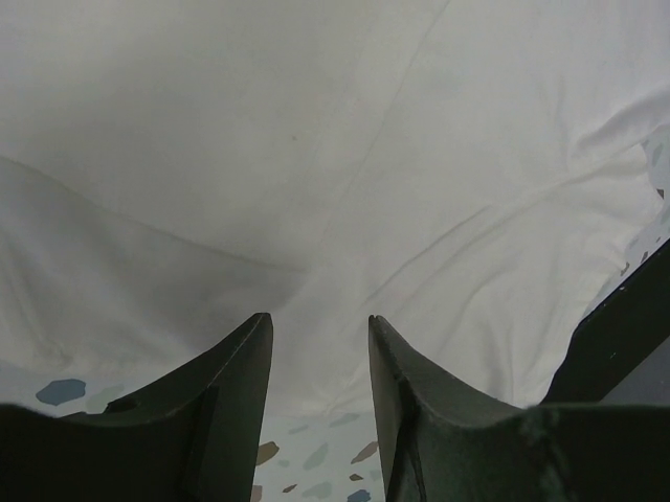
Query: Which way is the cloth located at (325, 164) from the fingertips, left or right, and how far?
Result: Just about 0.002 m right.
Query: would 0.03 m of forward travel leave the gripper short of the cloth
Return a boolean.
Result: True
